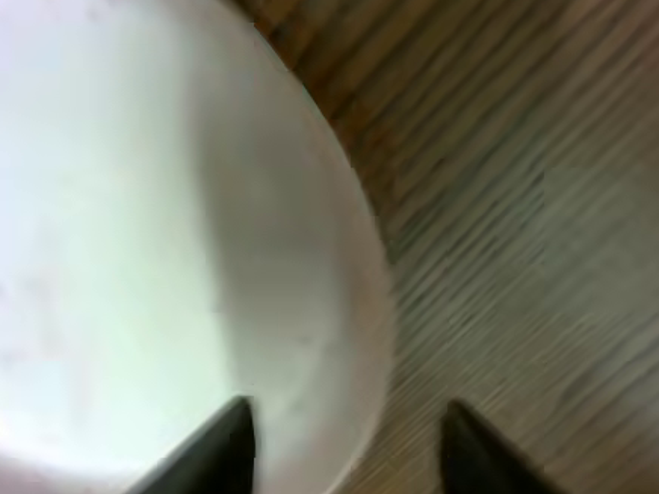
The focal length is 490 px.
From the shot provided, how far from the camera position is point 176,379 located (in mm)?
170

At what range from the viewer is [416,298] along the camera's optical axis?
0.166 m

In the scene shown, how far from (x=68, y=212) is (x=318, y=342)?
3.37 inches

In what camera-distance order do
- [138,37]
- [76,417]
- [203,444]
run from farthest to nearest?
[76,417] > [138,37] > [203,444]

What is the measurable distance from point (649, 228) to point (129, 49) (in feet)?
0.530

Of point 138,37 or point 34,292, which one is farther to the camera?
point 34,292

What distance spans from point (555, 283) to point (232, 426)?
4.90 inches

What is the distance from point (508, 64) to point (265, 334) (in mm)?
110

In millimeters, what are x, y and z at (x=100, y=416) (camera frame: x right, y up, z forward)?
(-80, -60, 175)

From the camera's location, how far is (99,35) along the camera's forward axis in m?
0.123

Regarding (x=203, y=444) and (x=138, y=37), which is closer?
(x=203, y=444)

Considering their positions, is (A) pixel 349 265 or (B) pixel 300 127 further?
(A) pixel 349 265

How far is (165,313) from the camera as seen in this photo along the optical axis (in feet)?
0.522

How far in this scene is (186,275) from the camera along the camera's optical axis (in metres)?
0.153

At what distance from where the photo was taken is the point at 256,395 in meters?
0.173

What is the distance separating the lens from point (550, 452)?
0.652 ft

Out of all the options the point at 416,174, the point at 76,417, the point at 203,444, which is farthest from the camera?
the point at 76,417

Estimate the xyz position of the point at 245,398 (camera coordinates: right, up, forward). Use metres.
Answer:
(-0.029, -0.053, 0.173)

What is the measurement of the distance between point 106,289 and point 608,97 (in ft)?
0.524

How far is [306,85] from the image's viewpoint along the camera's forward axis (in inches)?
5.32

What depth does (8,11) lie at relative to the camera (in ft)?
0.397

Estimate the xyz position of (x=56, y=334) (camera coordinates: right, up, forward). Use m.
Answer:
(-0.089, -0.029, 0.163)

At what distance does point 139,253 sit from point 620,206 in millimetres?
149
